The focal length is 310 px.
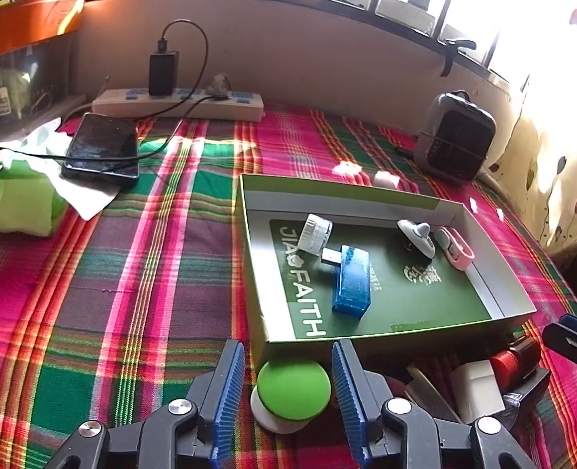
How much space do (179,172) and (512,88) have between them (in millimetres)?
728

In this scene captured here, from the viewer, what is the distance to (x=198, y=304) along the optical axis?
0.178 metres

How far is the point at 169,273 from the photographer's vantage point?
0.190 meters

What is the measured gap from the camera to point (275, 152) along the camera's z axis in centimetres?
35.8

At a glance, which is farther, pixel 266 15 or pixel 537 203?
pixel 537 203

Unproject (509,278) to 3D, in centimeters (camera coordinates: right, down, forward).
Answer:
(20.8, 3.5, 23.2)

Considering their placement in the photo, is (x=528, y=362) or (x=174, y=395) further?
(x=528, y=362)

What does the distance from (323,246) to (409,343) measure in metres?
0.095

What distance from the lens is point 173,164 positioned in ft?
0.965

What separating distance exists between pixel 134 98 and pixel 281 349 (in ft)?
1.339

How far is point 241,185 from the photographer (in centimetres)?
22.0

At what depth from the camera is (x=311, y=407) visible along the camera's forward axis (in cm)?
11.6

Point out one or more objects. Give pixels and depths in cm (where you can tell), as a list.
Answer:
- green-capped round container (293, 391): 12.0 cm
- green box (506, 314)
- plaid tabletop (88, 329): 14.5 cm

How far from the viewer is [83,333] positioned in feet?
0.466

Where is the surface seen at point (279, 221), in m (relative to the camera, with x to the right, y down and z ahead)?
(-0.007, -0.011, 0.253)

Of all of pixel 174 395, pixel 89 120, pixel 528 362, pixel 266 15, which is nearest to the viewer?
pixel 174 395

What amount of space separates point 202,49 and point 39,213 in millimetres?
423

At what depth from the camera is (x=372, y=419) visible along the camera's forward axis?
0.068 meters
